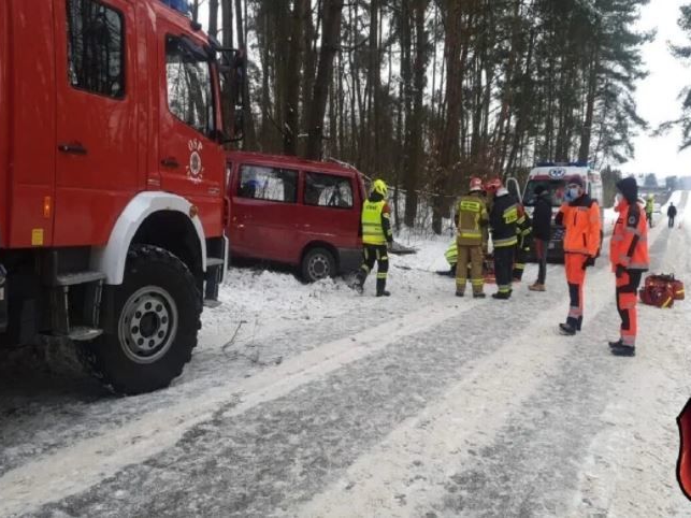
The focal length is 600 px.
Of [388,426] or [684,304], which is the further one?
[684,304]

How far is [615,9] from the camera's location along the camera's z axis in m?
31.0

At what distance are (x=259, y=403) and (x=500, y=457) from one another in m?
1.72

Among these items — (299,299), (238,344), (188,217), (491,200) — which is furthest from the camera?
(491,200)

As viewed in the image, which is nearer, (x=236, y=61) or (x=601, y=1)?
(x=236, y=61)

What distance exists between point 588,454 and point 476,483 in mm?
895

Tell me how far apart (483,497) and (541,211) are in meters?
9.30

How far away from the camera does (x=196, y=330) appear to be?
485 centimetres

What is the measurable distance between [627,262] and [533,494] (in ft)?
12.6

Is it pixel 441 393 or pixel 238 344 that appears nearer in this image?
pixel 441 393

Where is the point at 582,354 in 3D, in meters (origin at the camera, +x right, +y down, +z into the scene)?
(2.46, 0.99, 6.30)

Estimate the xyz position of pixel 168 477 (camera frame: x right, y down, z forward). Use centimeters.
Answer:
(-96, 118, 322)

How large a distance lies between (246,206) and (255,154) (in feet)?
2.96

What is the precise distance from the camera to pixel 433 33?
72.2ft

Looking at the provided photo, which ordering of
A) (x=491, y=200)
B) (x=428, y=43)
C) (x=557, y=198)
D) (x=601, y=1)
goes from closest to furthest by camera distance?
(x=491, y=200) < (x=557, y=198) < (x=428, y=43) < (x=601, y=1)

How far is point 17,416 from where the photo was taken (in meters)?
3.98

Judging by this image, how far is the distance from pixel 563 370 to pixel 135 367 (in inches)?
149

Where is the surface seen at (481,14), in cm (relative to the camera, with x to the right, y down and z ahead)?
(407, -730, 1806)

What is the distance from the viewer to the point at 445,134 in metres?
18.3

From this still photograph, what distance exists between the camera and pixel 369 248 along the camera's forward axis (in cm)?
953

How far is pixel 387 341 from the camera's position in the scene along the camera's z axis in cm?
645

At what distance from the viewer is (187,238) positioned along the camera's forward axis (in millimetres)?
5031

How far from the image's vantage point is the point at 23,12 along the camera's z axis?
3.34 meters
